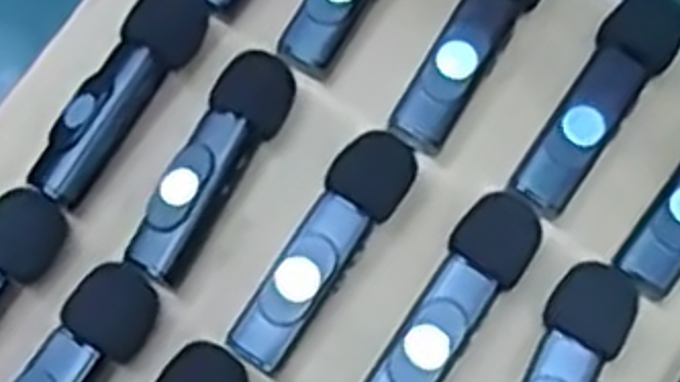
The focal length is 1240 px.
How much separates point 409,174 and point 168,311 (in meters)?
0.069

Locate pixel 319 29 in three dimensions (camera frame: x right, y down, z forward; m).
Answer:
(-0.005, -0.042, 0.322)

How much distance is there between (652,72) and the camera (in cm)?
31.8

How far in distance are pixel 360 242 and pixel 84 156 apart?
72 mm

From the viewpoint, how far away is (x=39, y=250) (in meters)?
0.310

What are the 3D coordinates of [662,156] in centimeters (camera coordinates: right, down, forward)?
(8.2, -0.9, 32.0)

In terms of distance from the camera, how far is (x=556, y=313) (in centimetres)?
30.0

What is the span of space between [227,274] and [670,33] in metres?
0.129

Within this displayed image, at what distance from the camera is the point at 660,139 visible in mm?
321

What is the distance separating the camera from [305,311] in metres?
0.297

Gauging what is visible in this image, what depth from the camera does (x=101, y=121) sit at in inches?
12.18

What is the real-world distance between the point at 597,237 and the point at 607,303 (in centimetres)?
2.1

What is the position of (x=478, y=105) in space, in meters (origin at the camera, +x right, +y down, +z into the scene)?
(0.036, -0.023, 0.328)

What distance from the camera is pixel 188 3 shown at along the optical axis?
32.5 cm

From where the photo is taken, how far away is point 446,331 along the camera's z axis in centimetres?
29.2

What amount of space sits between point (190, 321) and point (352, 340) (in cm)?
4.1

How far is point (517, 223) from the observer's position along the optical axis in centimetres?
30.7

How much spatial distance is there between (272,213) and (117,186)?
4.1 cm
